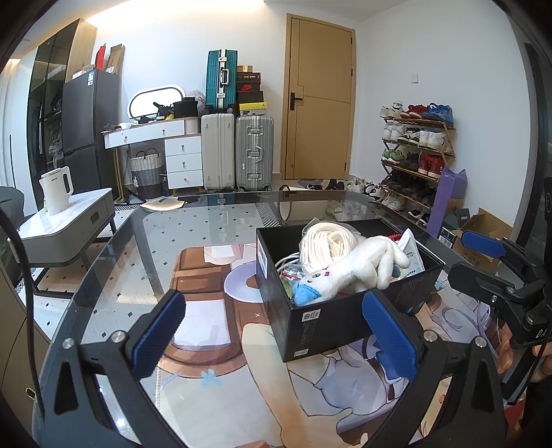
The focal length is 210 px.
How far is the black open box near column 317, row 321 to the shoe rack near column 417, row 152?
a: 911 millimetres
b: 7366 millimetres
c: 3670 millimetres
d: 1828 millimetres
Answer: d
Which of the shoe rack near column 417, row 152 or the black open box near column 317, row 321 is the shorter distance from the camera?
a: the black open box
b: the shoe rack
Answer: a
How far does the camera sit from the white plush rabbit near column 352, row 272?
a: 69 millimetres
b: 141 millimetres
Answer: b
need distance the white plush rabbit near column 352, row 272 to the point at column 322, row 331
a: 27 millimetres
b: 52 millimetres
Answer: b
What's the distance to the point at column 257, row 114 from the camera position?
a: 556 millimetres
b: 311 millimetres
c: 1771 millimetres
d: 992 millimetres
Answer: c
